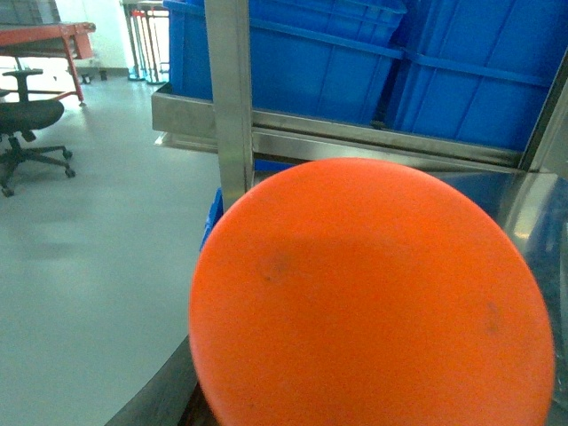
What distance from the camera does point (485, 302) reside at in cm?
6.3

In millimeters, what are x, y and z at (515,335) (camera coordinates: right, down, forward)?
(40, 21, 62)

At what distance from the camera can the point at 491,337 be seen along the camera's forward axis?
2.42 inches

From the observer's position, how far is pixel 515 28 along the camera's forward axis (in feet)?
2.155

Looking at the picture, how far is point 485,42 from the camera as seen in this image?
2.194ft

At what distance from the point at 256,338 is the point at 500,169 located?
0.831m

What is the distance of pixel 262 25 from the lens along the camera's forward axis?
2.223ft

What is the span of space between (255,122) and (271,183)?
0.670 meters

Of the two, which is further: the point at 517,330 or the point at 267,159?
the point at 267,159

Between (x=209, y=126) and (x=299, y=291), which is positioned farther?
(x=209, y=126)

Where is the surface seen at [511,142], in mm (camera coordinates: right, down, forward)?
(488, -170, 777)

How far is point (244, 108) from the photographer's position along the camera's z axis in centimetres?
62.8

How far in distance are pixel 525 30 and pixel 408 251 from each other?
0.809 meters

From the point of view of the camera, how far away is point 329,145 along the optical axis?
69.7 cm

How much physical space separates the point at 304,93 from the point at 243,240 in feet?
2.443

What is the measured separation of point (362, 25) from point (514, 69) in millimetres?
311

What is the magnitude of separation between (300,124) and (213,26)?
9.43 inches

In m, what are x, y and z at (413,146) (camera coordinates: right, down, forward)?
(0.257, -0.152, 0.743)

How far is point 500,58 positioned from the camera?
0.684 meters

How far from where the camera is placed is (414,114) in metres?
0.743
